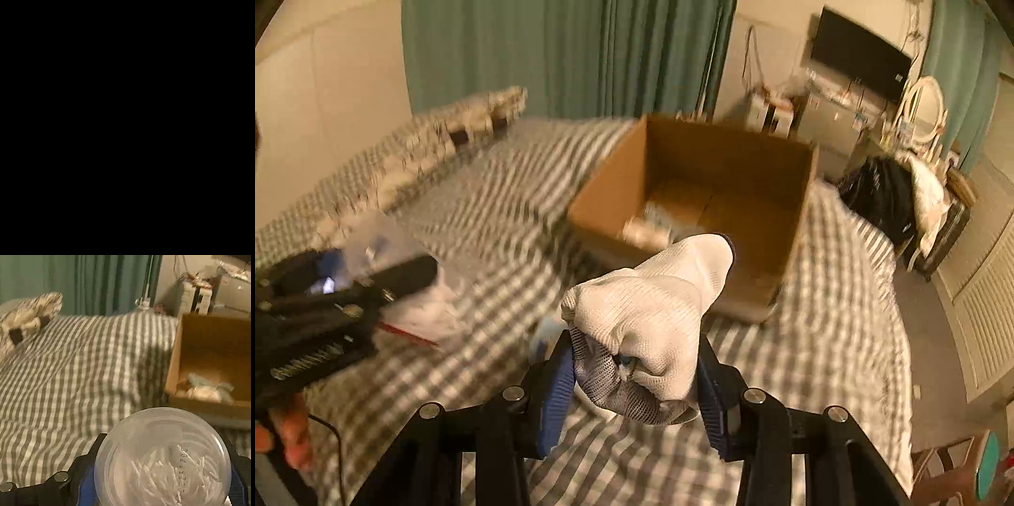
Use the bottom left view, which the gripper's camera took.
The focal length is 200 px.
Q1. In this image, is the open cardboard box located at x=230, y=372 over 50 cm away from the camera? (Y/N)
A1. N.

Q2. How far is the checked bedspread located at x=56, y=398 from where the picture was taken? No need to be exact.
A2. 36 cm.

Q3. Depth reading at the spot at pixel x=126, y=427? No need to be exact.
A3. 9 cm.

